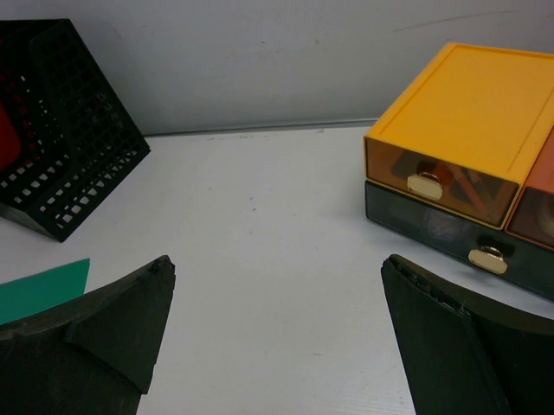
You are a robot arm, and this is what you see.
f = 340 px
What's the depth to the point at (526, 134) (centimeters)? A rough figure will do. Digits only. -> 34
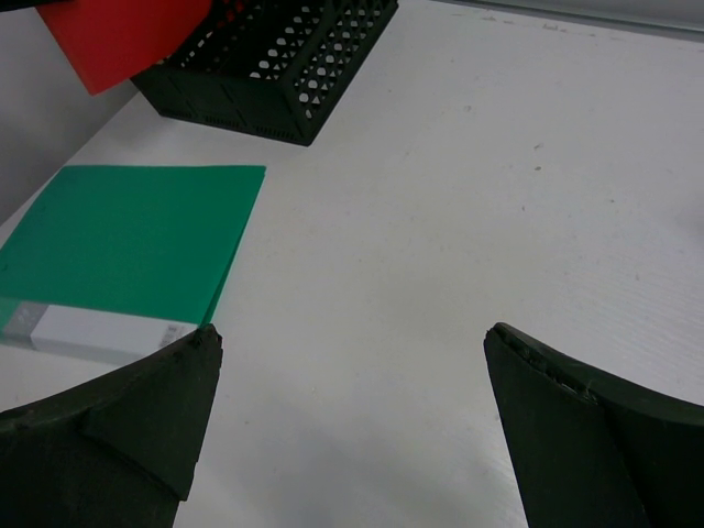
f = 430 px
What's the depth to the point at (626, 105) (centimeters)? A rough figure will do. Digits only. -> 41
